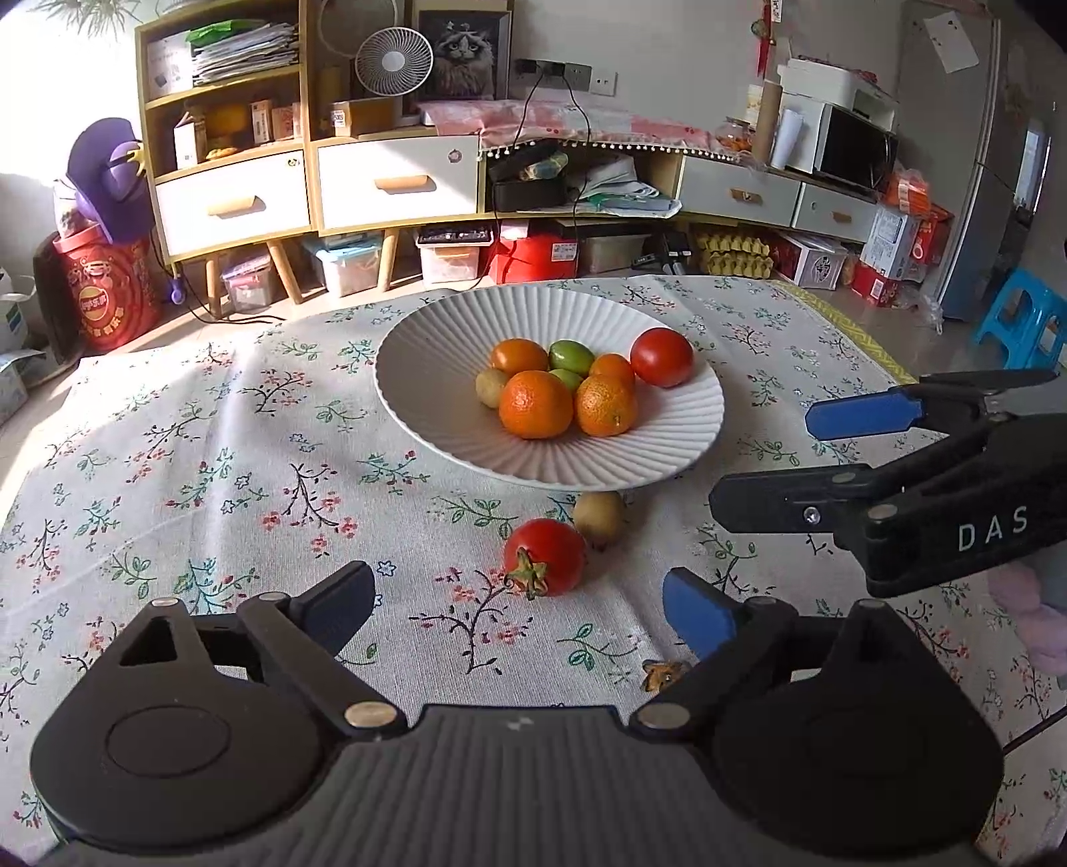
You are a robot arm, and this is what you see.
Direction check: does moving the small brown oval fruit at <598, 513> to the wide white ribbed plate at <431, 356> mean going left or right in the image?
left

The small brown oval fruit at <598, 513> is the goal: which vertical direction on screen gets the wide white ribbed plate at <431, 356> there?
down

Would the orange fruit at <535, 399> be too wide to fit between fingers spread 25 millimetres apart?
yes

